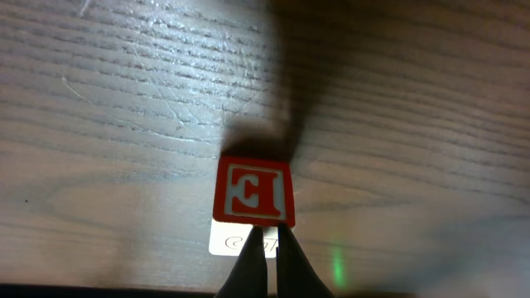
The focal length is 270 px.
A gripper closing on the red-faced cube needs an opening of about 2.9 cm.
